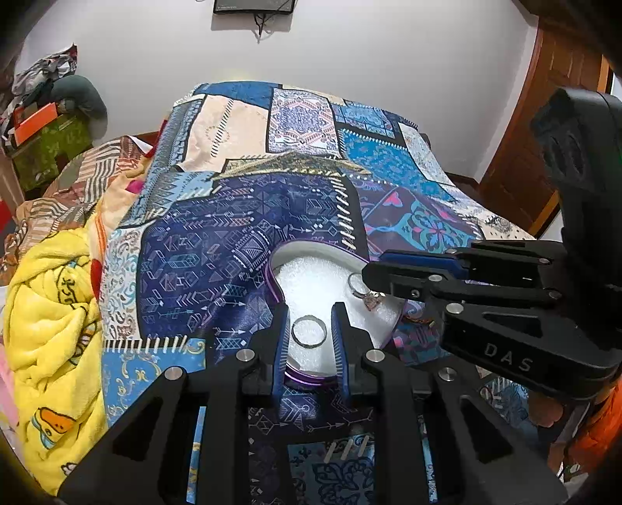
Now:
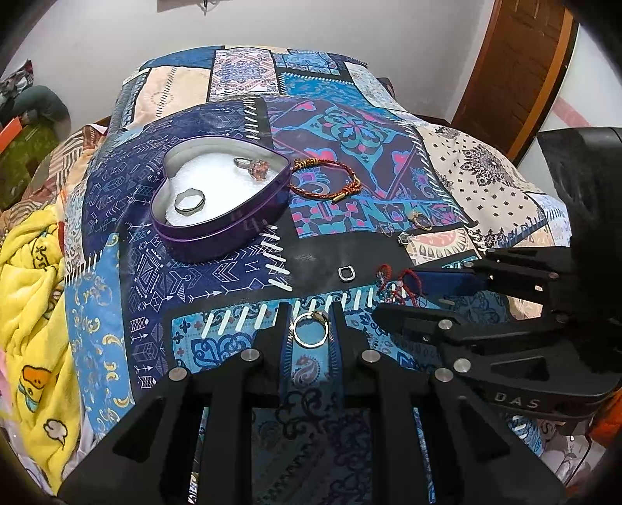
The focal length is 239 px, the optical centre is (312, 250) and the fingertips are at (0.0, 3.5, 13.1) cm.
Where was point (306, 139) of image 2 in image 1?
[397, 244]
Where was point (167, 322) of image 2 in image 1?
[281, 446]
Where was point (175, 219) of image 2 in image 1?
[296, 352]
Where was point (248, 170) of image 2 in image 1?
[362, 300]
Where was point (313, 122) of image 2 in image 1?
[404, 225]
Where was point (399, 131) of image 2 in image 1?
[469, 234]
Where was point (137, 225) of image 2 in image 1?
[225, 329]
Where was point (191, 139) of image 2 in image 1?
[296, 238]
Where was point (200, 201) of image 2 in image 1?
[322, 336]
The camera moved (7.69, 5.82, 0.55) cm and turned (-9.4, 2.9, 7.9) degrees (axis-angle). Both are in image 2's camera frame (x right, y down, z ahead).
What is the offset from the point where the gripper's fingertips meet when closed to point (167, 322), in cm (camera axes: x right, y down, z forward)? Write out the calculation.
Same point in image 1: (281, 446)
Lens distortion: too large to triangulate
Depth by eye ≈ 11.8 cm
Right of the camera ≈ -8.6 cm
Down from the camera ≈ 4.3 cm
From the fingertips = (right, down, depth) - fingertips = (-8.6, 4.3, 11.8) - (0.0, 3.5, 13.1) = (-8.6, 0.8, -1.3) cm
Between the fingers? no
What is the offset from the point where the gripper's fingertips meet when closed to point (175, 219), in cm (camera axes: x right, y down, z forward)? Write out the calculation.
Same point in image 1: (296, 352)
Lens distortion: too large to triangulate
Depth by eye ≈ 13.2 cm
Right of the camera ≈ -8.6 cm
Down from the camera ≈ -2.0 cm
From the fingertips = (right, down, depth) - fingertips = (-8.6, -2.0, 13.2) - (0.0, 3.5, 13.1) = (-8.6, -5.5, 0.1) cm
Between the fingers? no
